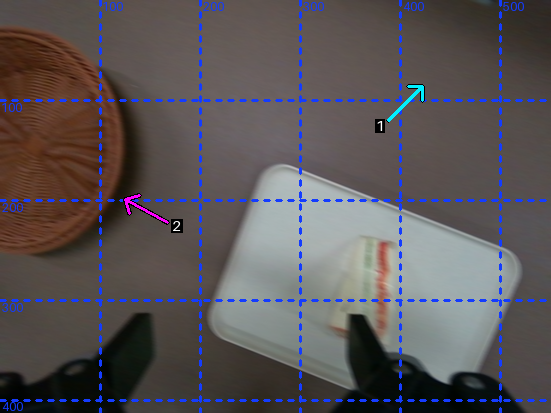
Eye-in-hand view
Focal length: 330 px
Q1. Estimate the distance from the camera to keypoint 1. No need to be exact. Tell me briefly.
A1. In this image, the depth of keypoint 1 is roughly 0.45m.

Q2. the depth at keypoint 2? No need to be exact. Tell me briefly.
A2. The scene depth at keypoint 2 is 0.48m.

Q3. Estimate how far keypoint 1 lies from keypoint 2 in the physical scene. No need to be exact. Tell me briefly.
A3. The Euclidean distance from keypoint 2 to keypoint 1 measures 0.44m.

